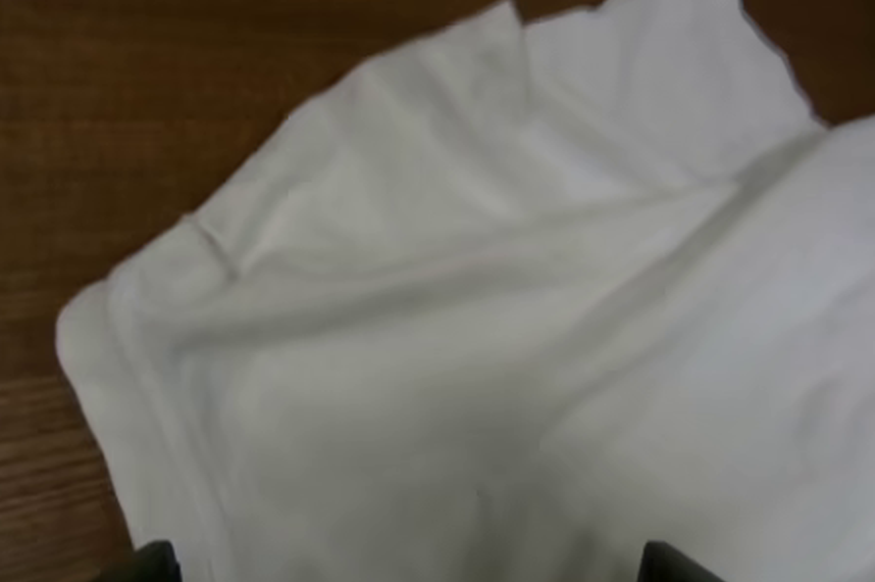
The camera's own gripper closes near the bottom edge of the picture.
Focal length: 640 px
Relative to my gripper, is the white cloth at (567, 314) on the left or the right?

right

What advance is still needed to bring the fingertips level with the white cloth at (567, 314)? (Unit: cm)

11.7

